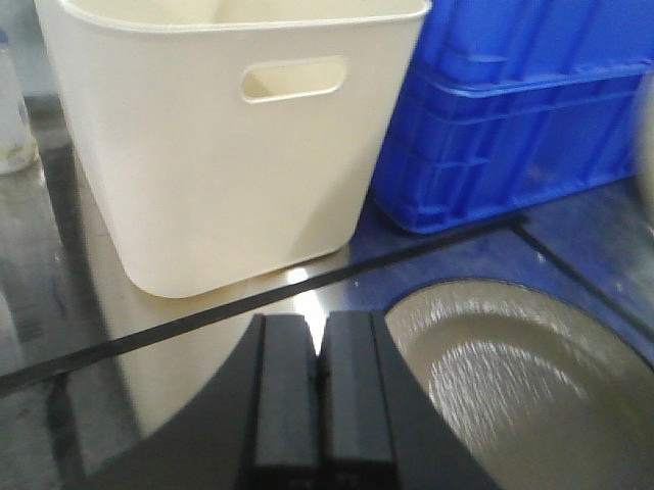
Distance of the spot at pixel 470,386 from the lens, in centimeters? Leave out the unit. 33.6
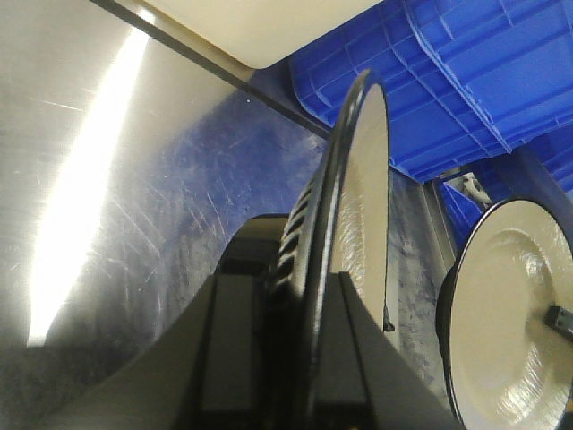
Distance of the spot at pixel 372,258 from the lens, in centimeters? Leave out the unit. 23.4
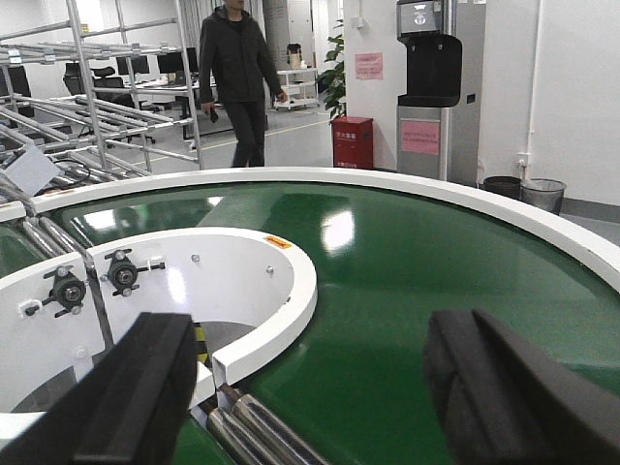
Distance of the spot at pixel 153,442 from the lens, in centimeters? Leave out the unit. 8.5
